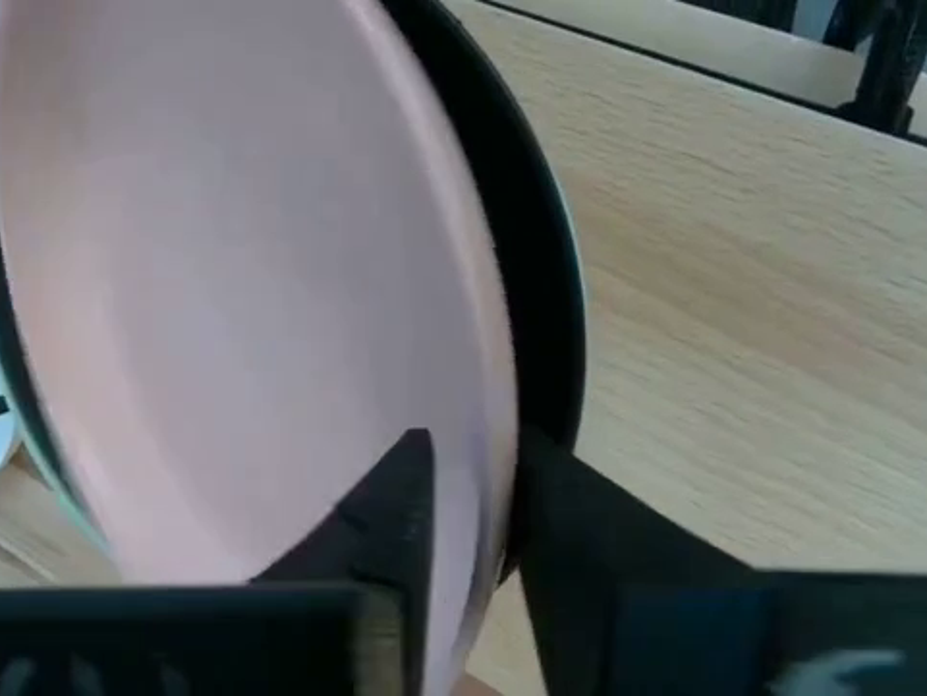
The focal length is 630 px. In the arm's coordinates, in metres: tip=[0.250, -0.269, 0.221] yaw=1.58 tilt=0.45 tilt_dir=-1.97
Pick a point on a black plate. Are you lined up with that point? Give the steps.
Black plate: at (549, 308)
Going straight down, the gripper lands at: (560, 368)
Offset right in the picture: about 0.010 m
Offset up in the picture: about 0.025 m
Picture right, in the arm's axes = (cos(yaw), sin(yaw)) = (cos(1.58), sin(1.58)) = (-0.009, 1.000)
Picture up, in the arm's axes = (-sin(yaw), cos(yaw)) = (-1.000, -0.009)
Move = offset right * picture right + offset up * picture up = 0.010 * (-0.009, 1.000) + 0.025 * (-1.000, -0.009) = (-0.025, 0.010) m
New position = tip + move = (0.250, -0.269) + (-0.025, 0.010) = (0.225, -0.259) m
Length of the move = sqrt((-0.025)^2 + 0.010^2) = 0.027 m
Lined up (within 0.02 m)? 0.027 >= 0.02, so no
